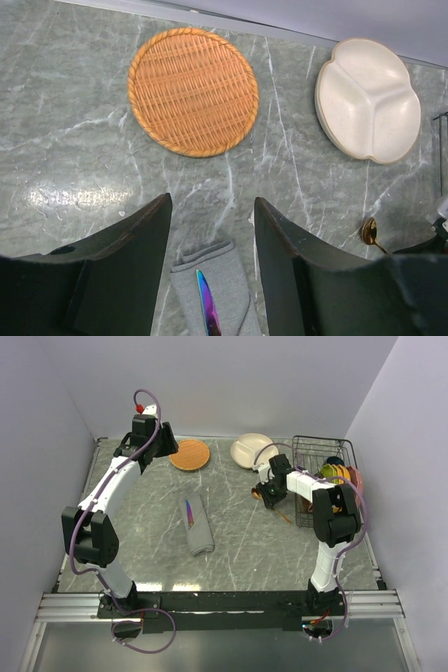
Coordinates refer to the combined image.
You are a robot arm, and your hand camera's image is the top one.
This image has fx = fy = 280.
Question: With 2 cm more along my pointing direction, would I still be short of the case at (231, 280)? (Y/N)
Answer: Y

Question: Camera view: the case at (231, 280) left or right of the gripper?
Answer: Right!

